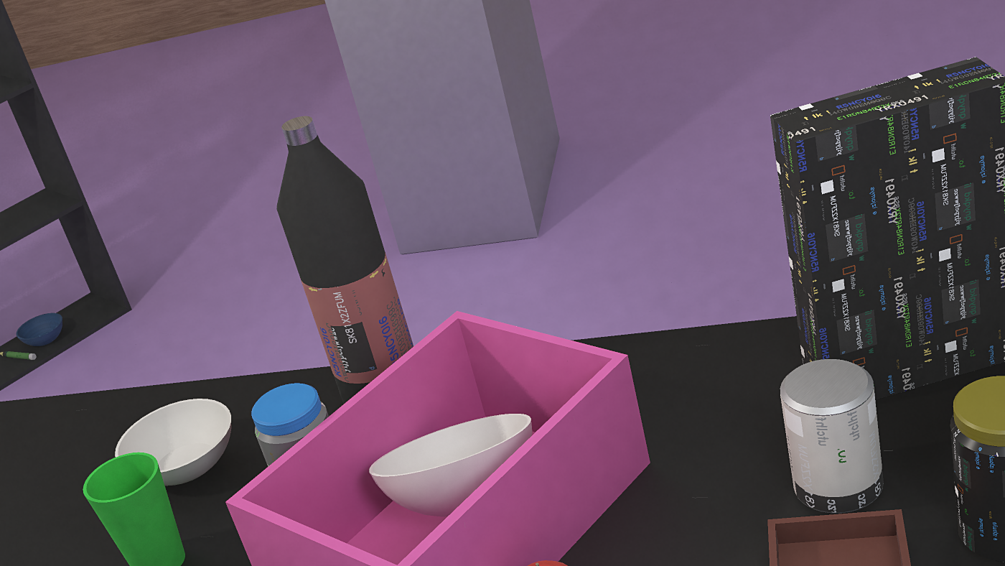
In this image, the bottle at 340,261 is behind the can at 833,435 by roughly 0.7 feet.
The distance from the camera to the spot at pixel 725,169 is 9.9 feet.
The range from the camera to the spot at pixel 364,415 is 4.0 feet.
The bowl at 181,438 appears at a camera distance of 4.7 feet.
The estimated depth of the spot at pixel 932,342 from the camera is 4.0 feet.
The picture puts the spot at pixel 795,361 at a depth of 4.4 feet.
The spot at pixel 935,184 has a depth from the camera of 3.8 feet.
